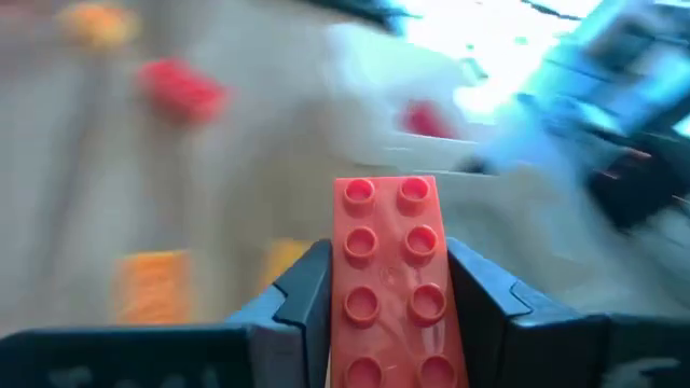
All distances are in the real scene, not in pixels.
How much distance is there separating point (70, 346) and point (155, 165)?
0.278m

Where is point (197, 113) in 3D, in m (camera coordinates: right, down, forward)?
(-0.137, -0.073, 0.310)

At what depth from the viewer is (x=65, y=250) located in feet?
0.710

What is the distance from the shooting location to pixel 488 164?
1.376 feet

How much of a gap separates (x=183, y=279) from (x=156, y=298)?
3.2 cm

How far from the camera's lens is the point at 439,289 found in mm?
84

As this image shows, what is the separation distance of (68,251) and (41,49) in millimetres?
201

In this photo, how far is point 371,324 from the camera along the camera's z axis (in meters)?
0.083

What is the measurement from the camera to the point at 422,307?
0.084 m

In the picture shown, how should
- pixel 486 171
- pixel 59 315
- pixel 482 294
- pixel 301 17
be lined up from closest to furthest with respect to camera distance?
1. pixel 482 294
2. pixel 59 315
3. pixel 486 171
4. pixel 301 17

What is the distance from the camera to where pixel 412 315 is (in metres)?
0.081

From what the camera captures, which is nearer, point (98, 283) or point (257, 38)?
point (98, 283)

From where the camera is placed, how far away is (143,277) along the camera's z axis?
20.7 centimetres

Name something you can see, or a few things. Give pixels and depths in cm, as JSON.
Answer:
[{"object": "orange-red block", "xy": [394, 268], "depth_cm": 9.0}]

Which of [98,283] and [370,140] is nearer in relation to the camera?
[98,283]

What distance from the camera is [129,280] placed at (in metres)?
0.204

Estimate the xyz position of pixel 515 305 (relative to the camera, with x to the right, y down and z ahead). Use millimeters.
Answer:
(31, 21, 66)

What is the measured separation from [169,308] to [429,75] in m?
0.402
